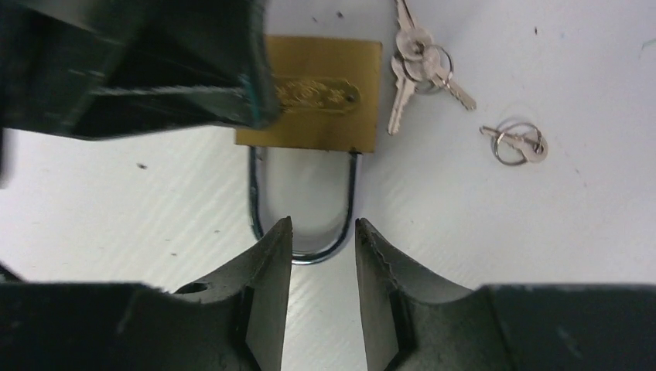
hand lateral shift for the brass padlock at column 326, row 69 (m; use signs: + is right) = 0.002
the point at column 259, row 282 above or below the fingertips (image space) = below
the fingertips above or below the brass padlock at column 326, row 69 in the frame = below
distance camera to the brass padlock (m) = 0.150
